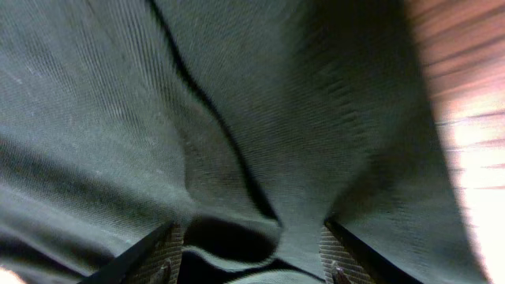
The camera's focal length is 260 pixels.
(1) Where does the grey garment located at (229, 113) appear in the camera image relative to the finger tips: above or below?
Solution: Above
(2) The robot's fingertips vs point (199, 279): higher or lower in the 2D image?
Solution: Higher
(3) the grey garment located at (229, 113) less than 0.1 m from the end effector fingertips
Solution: Yes
